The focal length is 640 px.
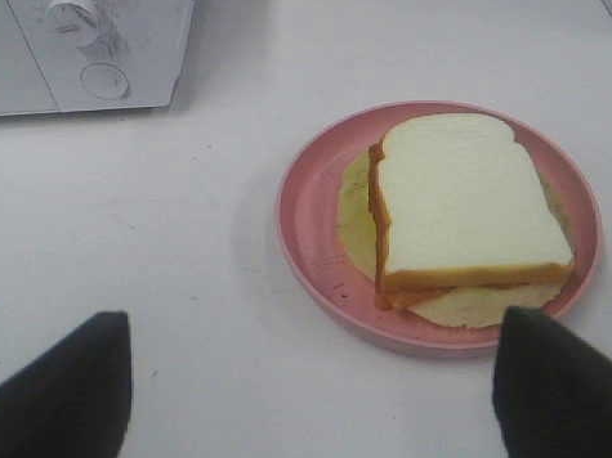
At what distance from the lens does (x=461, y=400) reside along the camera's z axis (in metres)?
0.37

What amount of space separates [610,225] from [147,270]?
1.039ft

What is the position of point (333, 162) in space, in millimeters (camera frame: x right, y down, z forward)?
(20, -50, 477)

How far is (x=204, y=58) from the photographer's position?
23.36 inches

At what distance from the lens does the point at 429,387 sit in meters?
0.38

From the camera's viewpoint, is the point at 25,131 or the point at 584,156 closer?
the point at 584,156

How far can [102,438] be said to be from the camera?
0.351ft

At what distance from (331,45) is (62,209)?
279mm

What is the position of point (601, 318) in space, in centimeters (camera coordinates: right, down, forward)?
(17.9, 5.4, 39.6)

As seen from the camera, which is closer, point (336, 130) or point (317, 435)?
point (317, 435)

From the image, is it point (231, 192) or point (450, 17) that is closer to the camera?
point (231, 192)

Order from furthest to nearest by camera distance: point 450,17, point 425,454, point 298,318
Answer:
point 450,17
point 298,318
point 425,454

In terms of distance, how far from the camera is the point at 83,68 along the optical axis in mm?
498

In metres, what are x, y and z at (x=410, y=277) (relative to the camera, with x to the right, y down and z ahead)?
(0.060, 0.027, 0.370)

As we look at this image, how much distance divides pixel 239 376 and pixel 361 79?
289mm

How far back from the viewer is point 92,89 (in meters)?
0.51

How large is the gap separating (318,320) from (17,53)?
12.10 inches

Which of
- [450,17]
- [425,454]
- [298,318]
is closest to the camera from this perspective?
[425,454]

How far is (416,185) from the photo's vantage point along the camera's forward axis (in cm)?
40.5

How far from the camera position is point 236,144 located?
517 mm

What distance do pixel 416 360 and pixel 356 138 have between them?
17.8 cm

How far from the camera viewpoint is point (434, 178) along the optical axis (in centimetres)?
40.8

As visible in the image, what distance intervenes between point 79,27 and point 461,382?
0.35m
